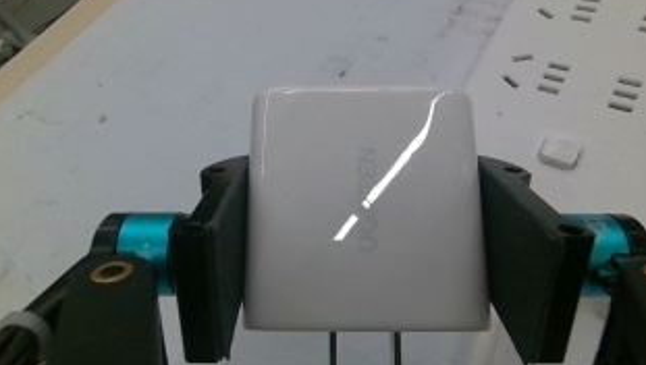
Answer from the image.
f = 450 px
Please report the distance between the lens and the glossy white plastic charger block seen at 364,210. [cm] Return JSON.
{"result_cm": 7.7}
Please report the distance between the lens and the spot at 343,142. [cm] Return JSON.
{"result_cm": 8.2}
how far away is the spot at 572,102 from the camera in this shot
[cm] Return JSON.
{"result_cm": 16.9}
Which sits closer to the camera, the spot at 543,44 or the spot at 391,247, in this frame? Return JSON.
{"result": "spot at 391,247"}
